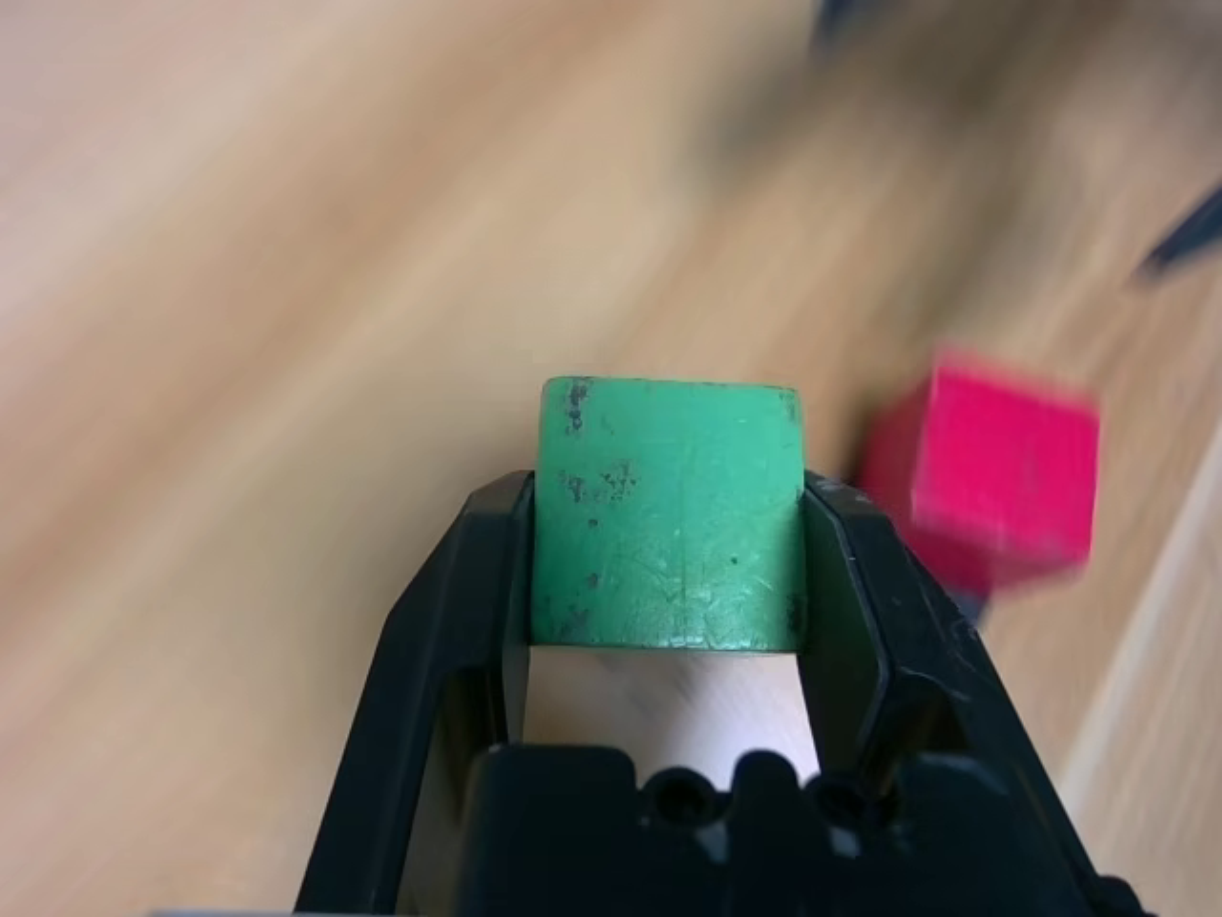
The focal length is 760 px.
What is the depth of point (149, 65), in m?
0.245
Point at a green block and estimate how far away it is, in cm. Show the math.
Location: (669, 482)
Opposite edges: (667, 648), (674, 383)
Apparent size = sqrt((674 - 667)^2 + (648 - 383)^2) = 265 px
Actual size: about 3.9 cm
Depth = focal length * actual size / apparent size = 760 * 3.9 / 265 = 11.2 cm
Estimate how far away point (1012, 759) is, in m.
0.069
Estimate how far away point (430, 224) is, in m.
0.227
